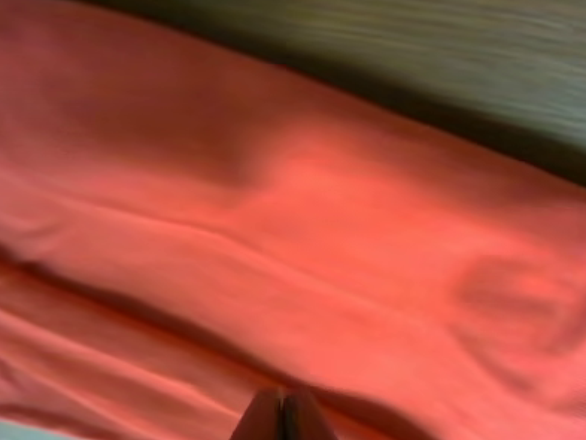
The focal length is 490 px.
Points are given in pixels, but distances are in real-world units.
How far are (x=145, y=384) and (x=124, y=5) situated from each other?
112 mm

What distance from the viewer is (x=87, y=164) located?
125 millimetres

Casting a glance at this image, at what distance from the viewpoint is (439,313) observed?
0.419ft

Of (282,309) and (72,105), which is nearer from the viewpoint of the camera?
(72,105)

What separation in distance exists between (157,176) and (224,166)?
18mm

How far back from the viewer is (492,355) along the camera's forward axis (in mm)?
126

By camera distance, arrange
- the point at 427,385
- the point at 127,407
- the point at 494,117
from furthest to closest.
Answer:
the point at 127,407
the point at 427,385
the point at 494,117

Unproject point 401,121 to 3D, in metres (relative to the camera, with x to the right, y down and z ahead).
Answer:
(0.025, -0.023, 0.114)

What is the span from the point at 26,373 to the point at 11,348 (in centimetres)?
1.7

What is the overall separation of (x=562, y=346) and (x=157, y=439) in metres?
0.13

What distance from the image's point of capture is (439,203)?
0.11 m

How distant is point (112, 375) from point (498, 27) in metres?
0.15

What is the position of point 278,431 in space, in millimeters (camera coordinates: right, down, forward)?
(-2, 32, 72)

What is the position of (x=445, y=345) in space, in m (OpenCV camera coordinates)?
(0.041, 0.034, 0.131)

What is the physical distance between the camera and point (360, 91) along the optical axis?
11.8 cm

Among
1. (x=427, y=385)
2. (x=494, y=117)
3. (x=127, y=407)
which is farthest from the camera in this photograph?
(x=127, y=407)

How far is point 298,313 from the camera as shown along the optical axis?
141 millimetres

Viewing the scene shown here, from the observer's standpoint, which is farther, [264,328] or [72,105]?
[264,328]

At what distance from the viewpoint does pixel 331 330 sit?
0.14 metres

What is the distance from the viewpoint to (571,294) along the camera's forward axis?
4.44 inches

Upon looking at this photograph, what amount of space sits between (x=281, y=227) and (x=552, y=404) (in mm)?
86

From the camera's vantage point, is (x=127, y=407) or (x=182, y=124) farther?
(x=127, y=407)

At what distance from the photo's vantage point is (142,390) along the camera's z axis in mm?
155
